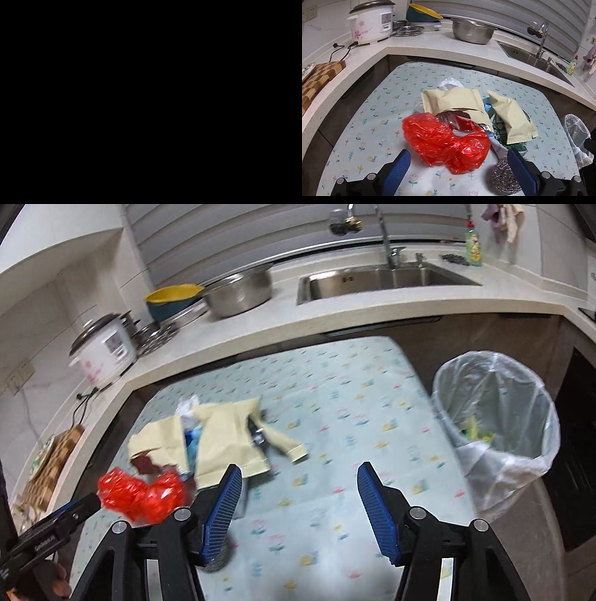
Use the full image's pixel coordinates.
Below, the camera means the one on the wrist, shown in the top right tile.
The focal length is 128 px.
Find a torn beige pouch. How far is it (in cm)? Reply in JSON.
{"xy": [452, 101], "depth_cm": 22.6}
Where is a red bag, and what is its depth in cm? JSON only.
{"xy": [445, 142], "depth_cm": 18.9}
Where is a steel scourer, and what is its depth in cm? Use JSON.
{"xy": [505, 178], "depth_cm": 17.4}
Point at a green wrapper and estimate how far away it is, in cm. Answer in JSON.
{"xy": [499, 126], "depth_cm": 28.1}
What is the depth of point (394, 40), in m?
0.510
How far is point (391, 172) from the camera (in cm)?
7.4
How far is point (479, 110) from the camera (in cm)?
24.0
